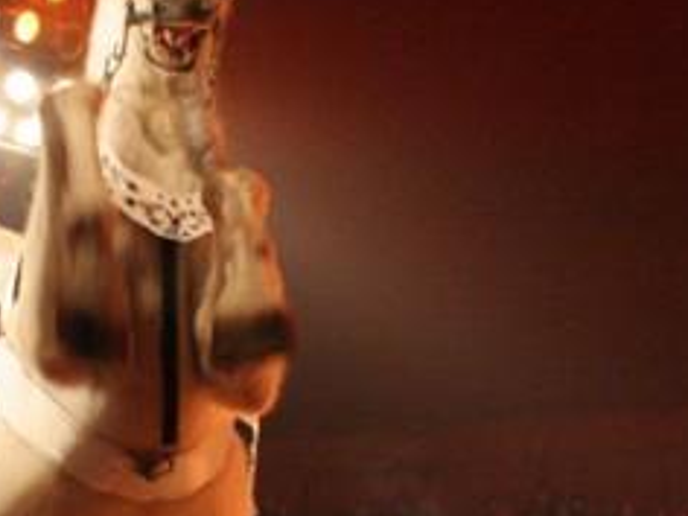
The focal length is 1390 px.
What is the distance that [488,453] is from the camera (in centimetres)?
1508

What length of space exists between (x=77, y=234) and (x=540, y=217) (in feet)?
38.0

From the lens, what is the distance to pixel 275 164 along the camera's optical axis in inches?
468

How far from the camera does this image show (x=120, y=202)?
210 centimetres

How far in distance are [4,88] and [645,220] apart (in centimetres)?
1004

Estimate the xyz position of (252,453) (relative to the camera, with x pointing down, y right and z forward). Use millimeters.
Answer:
(357, -167, 2522)

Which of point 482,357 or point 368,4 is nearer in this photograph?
point 368,4

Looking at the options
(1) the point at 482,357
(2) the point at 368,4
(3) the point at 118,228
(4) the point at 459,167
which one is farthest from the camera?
(1) the point at 482,357

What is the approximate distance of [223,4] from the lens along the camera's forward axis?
7.57 ft

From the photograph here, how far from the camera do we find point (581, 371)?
50.1ft

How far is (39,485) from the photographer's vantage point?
219 cm

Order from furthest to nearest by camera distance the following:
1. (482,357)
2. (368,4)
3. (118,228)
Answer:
(482,357)
(368,4)
(118,228)

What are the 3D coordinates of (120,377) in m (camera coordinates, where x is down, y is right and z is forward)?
(0.18, -0.34, 2.10)

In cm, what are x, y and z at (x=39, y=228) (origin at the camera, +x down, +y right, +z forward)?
(-5, -47, 211)

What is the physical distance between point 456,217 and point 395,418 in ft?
9.09

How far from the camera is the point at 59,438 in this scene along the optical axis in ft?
7.13

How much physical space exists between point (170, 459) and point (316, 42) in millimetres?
8383

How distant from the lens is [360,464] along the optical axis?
14.8 metres

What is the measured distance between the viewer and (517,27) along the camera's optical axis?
10.6 meters

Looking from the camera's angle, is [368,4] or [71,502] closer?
[71,502]

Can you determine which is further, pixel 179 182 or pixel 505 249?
pixel 505 249

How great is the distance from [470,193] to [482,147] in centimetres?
75

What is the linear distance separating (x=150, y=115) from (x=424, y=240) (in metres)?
11.3
